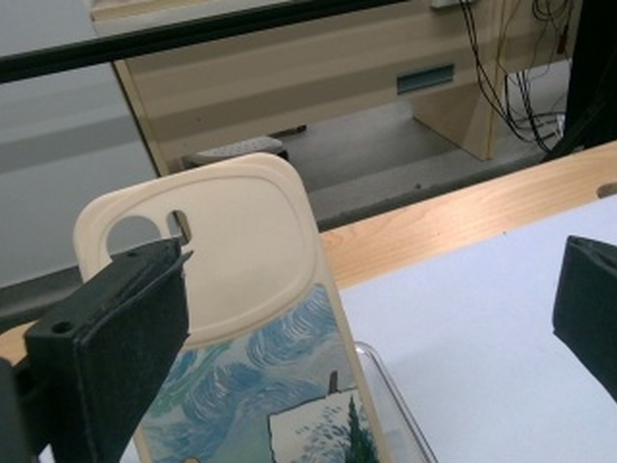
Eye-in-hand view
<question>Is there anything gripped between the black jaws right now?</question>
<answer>No, the gripper doesn't appear to be holding anything.</answer>
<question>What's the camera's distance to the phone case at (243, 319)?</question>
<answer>14.7 cm.</answer>
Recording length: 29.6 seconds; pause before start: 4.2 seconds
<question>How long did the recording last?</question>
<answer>29.6 seconds</answer>
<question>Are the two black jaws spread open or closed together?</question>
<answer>Open</answer>
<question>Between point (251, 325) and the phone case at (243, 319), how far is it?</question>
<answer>0.3 cm.</answer>
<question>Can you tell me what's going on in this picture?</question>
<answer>A beige phone case with a swirling blue painted design stands near a black gripper, over a wooden table partly covered by a white surface, with office furniture and cables behind.</answer>
